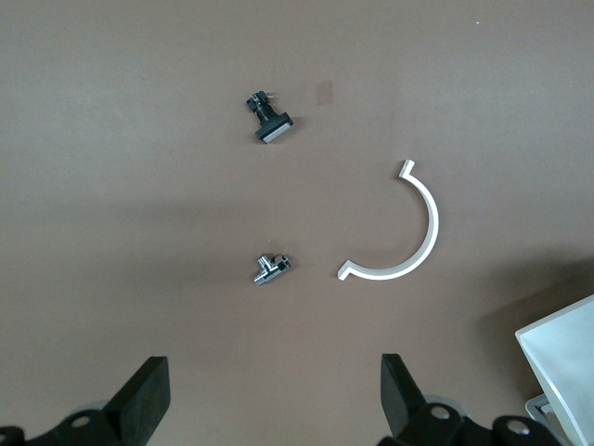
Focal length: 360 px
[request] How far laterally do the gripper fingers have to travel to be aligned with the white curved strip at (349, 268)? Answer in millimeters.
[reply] 81 millimeters right
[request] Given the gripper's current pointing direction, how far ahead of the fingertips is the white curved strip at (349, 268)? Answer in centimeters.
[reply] 35.7 centimeters
